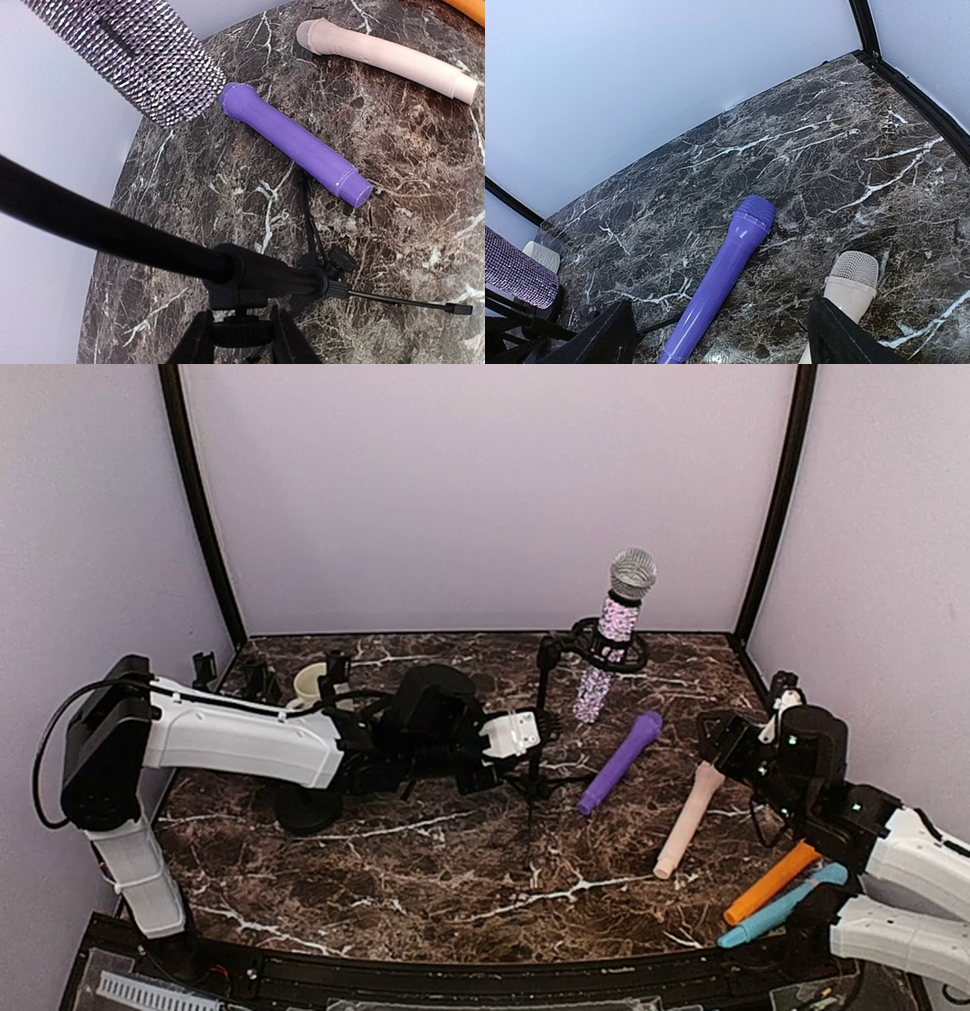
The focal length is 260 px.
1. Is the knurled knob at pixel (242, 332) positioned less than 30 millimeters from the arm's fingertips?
Yes.
